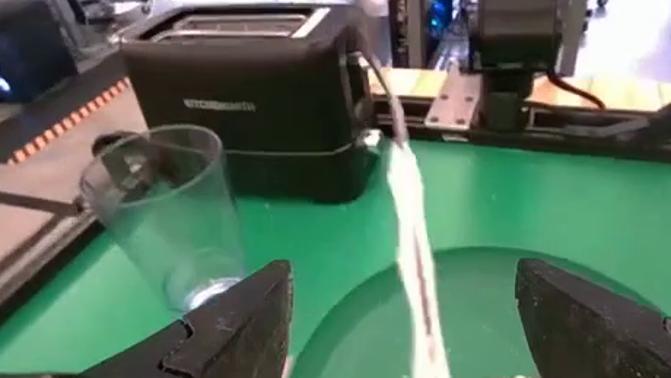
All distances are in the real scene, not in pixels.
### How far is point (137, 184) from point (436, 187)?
27.5 cm

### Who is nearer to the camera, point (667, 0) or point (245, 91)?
Point (245, 91)

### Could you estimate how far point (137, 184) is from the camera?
32.2 cm

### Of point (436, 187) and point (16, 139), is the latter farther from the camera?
Yes

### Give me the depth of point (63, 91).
307.1 cm

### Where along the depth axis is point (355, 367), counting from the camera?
30.4 cm

